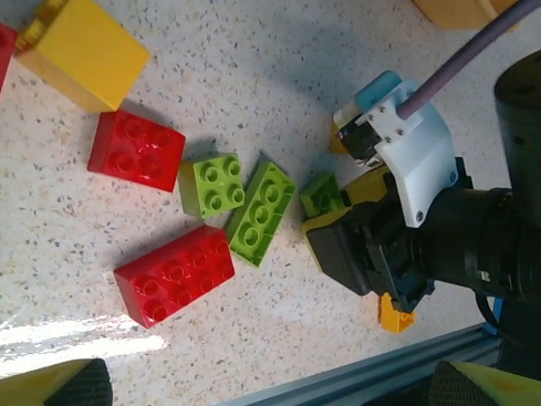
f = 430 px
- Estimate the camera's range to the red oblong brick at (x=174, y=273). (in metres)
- Somewhere near 0.230 m.
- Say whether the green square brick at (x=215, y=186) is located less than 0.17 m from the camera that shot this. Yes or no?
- No.
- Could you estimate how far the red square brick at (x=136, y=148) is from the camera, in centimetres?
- 21.0 cm or so.
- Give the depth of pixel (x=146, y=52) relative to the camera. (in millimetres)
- It's roughly 194 mm from the lens.
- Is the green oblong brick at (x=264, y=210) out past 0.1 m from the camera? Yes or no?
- Yes.
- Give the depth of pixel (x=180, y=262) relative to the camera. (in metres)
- Roughly 0.234 m.
